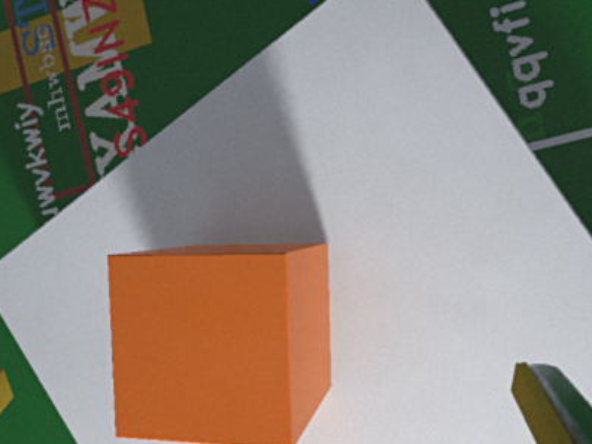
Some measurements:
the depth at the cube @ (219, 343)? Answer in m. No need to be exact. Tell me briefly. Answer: Approximately 0.13 metres.
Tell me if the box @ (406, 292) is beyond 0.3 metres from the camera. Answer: no
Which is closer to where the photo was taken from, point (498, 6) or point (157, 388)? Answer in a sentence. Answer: I'd say point (157, 388).
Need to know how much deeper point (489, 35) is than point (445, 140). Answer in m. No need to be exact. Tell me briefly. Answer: About 0.04 metres.
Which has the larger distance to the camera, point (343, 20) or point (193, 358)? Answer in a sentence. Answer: The farther one is point (343, 20).
